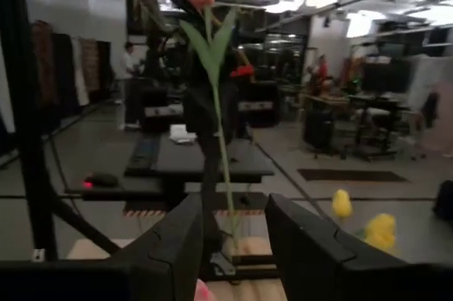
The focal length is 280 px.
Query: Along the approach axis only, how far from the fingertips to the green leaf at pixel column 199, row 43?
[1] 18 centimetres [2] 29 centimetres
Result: 2
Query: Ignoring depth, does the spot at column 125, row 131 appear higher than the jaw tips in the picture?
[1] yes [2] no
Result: 1
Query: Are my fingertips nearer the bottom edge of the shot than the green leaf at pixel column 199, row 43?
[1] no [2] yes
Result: 2
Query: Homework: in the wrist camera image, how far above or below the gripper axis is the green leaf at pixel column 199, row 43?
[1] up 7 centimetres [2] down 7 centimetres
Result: 1
